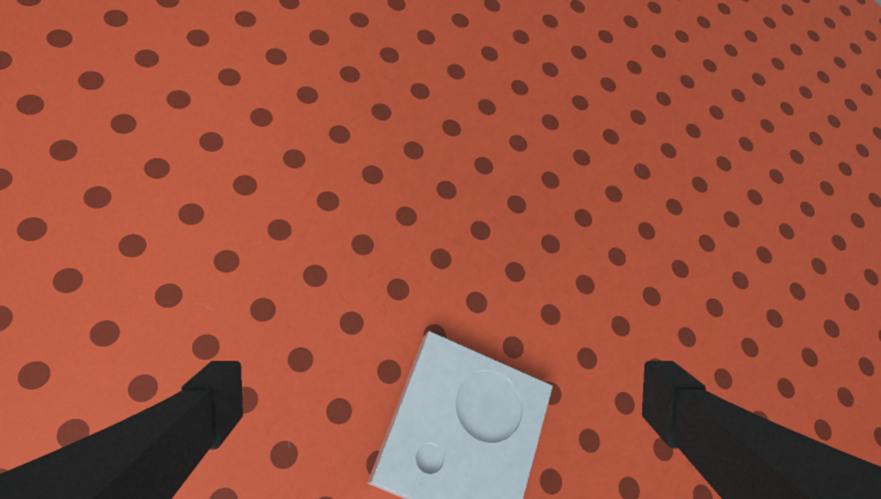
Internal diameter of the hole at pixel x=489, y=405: 4.5 centimeters
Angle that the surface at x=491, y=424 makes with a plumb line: 90°
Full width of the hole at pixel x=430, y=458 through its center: 1.8 centimeters
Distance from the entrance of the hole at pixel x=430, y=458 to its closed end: 0.4 centimeters
